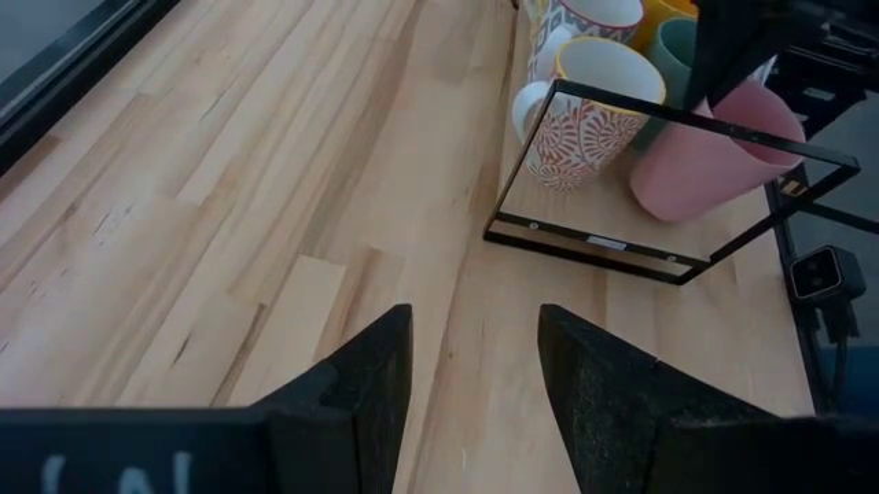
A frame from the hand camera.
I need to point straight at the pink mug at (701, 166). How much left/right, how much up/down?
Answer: 17.9 centimeters right, 0.3 centimeters up.
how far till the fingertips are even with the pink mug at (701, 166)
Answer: Approximately 23.1 centimeters.
